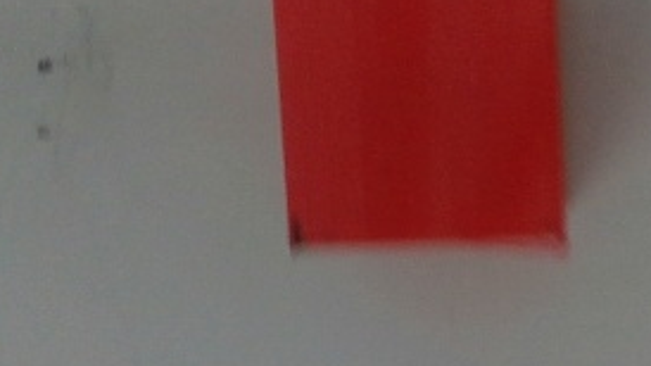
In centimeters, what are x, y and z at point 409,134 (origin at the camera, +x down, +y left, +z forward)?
(-0.8, -1.5, 18.5)

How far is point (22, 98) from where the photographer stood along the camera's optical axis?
0.850 feet

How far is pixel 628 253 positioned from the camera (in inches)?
9.26

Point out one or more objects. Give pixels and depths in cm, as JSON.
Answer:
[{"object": "red cube", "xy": [419, 98], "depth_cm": 18.4}]

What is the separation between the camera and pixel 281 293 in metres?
0.248

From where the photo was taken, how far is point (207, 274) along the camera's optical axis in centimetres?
25.3

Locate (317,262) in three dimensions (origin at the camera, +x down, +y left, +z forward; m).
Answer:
(0.018, 0.002, 0.248)

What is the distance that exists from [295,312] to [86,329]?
0.051 meters

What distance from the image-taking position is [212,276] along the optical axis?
0.253 m

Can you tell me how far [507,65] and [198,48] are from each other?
0.092 m

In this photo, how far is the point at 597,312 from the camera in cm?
23.7

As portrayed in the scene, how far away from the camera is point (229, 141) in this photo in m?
0.251

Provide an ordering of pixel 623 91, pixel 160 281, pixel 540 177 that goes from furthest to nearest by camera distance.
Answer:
pixel 160 281 → pixel 623 91 → pixel 540 177

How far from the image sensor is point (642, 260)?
235 millimetres

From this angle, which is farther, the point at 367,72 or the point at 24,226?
the point at 24,226

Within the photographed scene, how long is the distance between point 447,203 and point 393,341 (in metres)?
0.069

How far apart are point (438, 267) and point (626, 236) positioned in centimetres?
4.3

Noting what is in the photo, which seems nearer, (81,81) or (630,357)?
(630,357)
